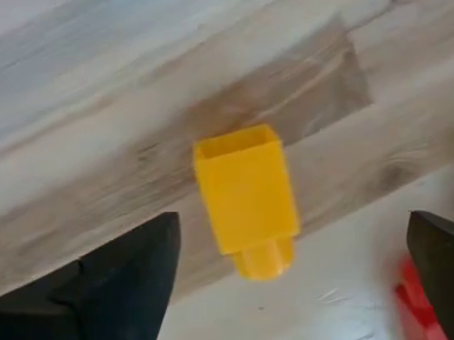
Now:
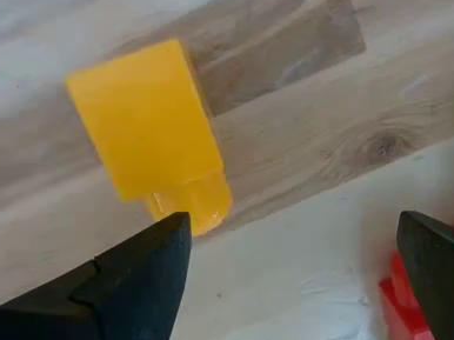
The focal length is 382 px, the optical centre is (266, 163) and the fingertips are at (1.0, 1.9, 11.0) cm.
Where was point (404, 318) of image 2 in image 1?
[417, 316]
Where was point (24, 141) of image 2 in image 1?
[98, 195]
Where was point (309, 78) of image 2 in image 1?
[329, 127]
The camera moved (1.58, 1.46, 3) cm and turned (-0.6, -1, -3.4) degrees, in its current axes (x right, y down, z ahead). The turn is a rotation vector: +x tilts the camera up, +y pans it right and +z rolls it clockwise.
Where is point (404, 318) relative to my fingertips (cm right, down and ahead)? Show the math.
Match in image 1: (417, 316)
Lens distortion: small, but the parallax is too slight for a reliable depth
Estimated depth: about 14.5 cm
Right of the camera = (x - centre x) * depth / focal length = (404 - 266) * 14.5 / 382 = 5.2 cm
Down from the camera = (y - centre y) * depth / focal length = (318 - 163) * 14.5 / 382 = 5.9 cm
From the fingertips = (right, down, depth) - fingertips = (5.2, 5.9, 14.5) - (1.0, 1.9, 11.0) = (4.2, 4.0, 3.5) cm
Would the fingertips close on that exact spot? no
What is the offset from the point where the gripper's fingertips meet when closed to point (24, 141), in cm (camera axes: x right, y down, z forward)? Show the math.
Match in image 1: (98, 195)
Lens distortion: small
Without the rotation = (98, 195) rotated by (0.6, 1, 3.4) degrees = (105, 181)
Disparity in x = 105 - 24 = 81 px
Pixels from centre = 105 - 266 = -161 px
Depth = (focal length * move right - pixels from centre * move ahead) / disparity = (382 * 1.58 - (-161) * 3) / 81 = (603.56 - (-483)) / 81 = 1086.56 / 81 = 13.4 cm
Right of the camera = (x - centre x) * depth / focal length = (24 - 266) * 13.4 / 382 = -8.5 cm
Down from the camera = (y - centre y) * depth / focal length = (141 - 163) * 13.4 / 382 = -0.8 cm
From the fingertips = (right, down, depth) - fingertips = (-8.5, -0.8, 13.4) - (1.0, 1.9, 11.0) = (-9.5, -2.7, 2.4) cm
Would the fingertips close on that exact spot? no
